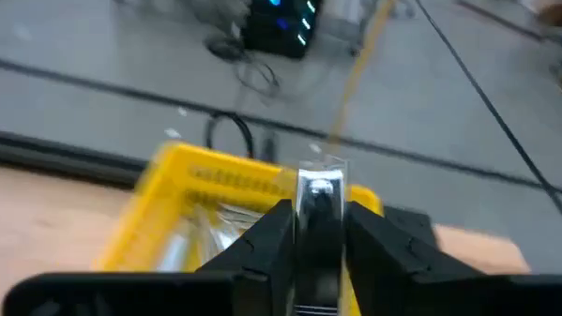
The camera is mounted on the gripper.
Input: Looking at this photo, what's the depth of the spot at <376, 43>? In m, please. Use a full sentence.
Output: Measured from the camera, the spot at <376, 43> is 2.61 metres away.
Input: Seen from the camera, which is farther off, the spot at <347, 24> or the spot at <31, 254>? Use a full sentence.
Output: Checking the spot at <347, 24> against the spot at <31, 254>, the farther from the camera turns out to be the spot at <347, 24>.
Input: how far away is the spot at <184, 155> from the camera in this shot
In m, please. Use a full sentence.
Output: The estimated depth of the spot at <184, 155> from the camera is 0.20 metres.
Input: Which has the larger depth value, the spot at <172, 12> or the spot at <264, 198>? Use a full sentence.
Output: Seen from the camera, of the spot at <172, 12> and the spot at <264, 198> the further one is the spot at <172, 12>.
